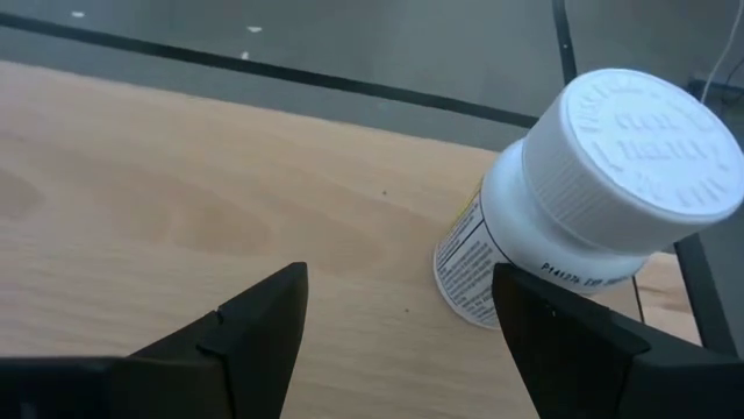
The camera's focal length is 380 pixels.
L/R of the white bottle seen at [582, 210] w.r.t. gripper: right
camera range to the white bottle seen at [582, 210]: 8.6 cm
